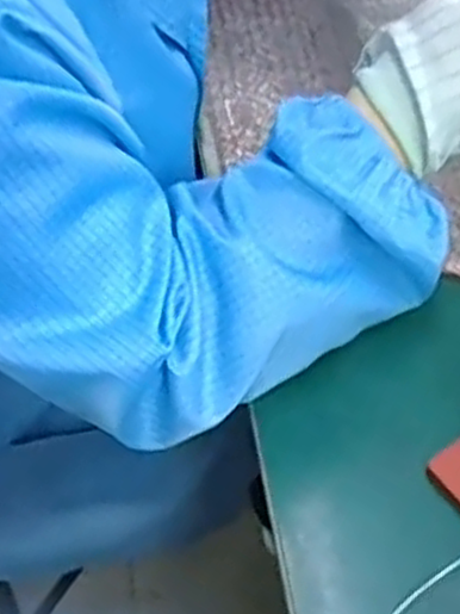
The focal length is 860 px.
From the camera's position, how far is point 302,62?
2.225 ft

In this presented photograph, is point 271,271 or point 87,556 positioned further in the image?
point 87,556

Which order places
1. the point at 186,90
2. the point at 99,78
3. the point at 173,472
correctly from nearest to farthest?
the point at 99,78 → the point at 186,90 → the point at 173,472

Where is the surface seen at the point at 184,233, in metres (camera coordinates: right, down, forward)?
(-0.023, -0.037, 0.448)

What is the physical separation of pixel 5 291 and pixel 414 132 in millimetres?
235

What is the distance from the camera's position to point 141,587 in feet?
3.65

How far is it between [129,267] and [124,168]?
4.9 cm

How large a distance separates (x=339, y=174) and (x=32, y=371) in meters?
0.19

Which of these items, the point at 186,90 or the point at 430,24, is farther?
the point at 186,90

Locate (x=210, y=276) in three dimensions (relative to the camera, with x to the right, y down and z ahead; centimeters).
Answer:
(-1.0, -1.5, 44.6)

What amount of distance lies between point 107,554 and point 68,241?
0.57 metres

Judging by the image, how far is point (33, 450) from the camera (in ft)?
2.25

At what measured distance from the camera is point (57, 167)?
0.40 m

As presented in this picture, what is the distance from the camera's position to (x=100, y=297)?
430 millimetres

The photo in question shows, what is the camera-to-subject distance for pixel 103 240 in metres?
0.42

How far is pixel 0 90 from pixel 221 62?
33.6cm

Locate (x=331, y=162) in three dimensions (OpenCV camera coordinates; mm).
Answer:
(54, -76, 458)

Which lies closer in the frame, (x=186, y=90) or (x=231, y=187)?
(x=231, y=187)

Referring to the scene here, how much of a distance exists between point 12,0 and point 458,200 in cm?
32.5

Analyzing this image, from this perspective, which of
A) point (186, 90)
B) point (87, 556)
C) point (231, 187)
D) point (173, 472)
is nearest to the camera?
point (231, 187)

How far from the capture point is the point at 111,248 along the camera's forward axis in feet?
1.41

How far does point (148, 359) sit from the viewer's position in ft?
1.38

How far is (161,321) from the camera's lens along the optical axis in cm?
42.6
